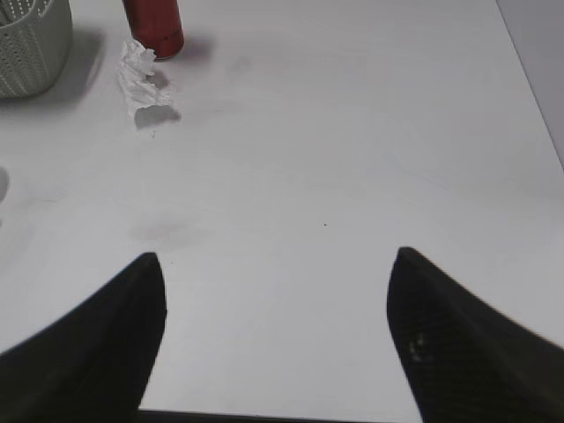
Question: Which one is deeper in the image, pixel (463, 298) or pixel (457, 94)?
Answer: Pixel (457, 94).

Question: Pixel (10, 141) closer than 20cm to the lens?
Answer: No.

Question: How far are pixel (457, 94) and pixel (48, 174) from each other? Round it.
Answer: 41cm.

